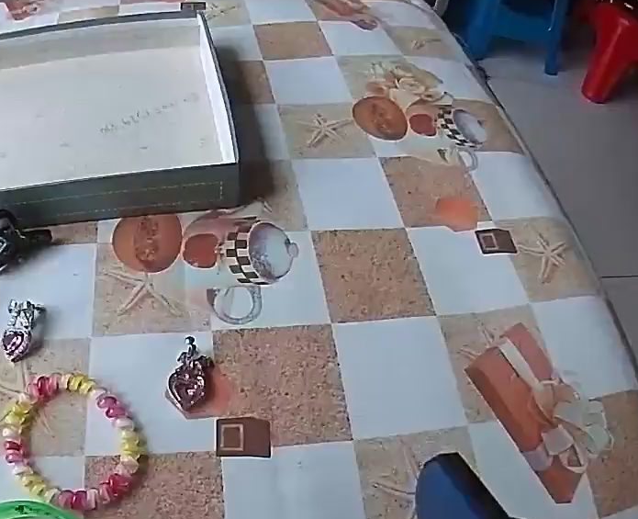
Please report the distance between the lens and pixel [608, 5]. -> 149.9 cm
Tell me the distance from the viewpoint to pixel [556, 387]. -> 29.6 cm
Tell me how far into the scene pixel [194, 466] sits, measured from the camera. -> 24.2 cm
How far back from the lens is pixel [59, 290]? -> 29.1 cm
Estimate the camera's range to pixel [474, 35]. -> 163.3 cm
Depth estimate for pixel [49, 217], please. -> 31.2 cm
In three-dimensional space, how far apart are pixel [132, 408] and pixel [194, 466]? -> 4.3 cm
